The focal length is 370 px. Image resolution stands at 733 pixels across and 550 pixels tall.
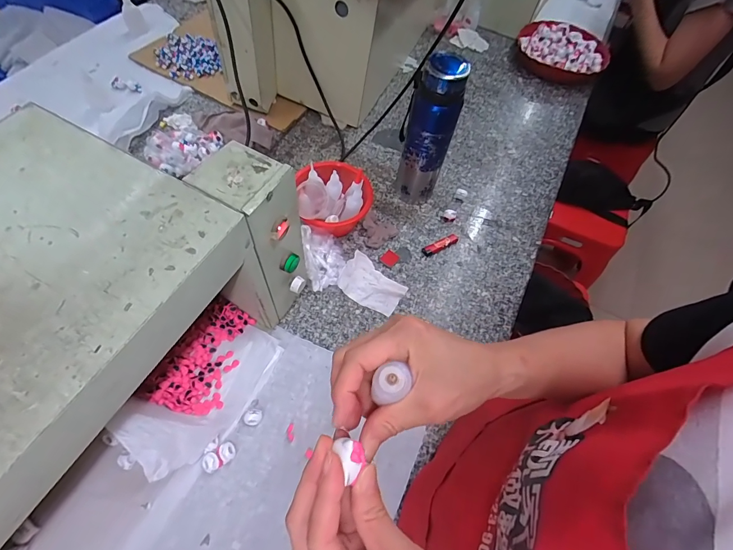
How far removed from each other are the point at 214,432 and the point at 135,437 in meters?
0.096

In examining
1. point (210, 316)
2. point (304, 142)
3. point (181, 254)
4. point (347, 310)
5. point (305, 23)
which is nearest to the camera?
point (181, 254)

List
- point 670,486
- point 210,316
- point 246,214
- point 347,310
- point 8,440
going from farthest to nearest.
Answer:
point 347,310
point 210,316
point 246,214
point 8,440
point 670,486

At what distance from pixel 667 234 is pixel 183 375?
60.07 inches

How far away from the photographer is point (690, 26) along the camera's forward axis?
916 mm

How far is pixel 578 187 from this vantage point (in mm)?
1140

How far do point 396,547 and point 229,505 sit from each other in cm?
38.9

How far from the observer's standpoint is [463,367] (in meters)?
0.237

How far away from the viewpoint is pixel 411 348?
0.230 m

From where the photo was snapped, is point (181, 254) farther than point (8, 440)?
Yes

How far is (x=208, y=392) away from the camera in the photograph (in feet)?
1.770

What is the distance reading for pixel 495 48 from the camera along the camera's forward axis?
1063 mm

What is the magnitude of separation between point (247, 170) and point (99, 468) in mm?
428

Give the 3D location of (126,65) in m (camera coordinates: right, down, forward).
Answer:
(-0.582, -0.507, 0.903)

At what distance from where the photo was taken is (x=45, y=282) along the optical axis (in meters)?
0.315

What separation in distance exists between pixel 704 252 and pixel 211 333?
157.5 cm

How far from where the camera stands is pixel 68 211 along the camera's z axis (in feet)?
1.157

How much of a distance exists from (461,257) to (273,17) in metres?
0.589

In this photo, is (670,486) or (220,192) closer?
(670,486)

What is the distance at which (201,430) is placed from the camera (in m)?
0.491

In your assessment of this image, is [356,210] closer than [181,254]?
No

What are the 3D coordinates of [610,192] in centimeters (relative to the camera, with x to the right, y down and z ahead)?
(74.8, -25.1, 114.6)

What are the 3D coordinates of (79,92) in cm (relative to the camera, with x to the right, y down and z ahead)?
(-64.2, -40.7, 83.2)
